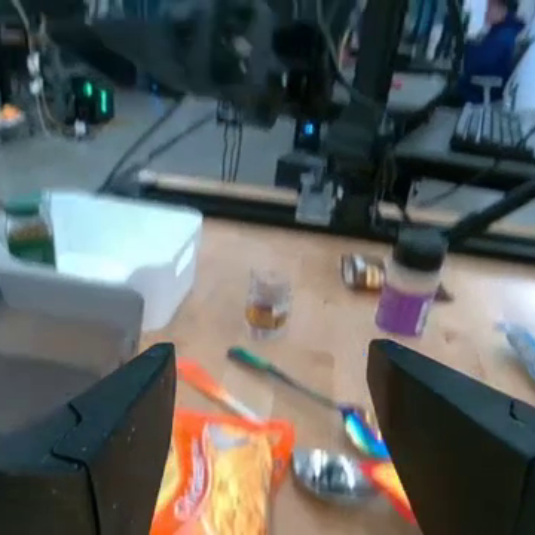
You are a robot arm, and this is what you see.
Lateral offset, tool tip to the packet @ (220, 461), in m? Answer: Left 0.013 meters.
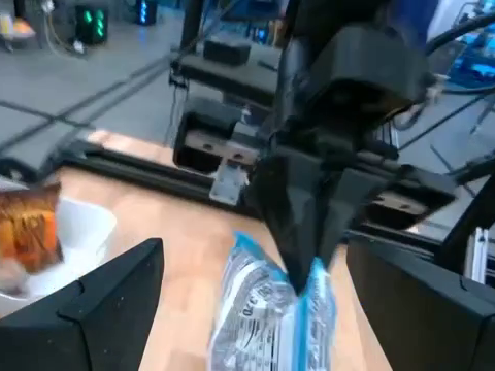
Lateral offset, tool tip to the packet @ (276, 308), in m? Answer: Right 0.017 meters.
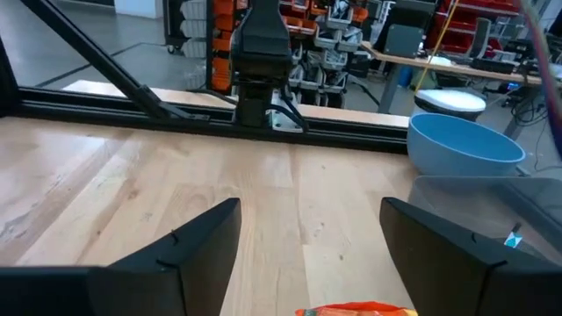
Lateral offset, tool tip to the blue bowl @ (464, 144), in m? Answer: Right 0.272 meters.
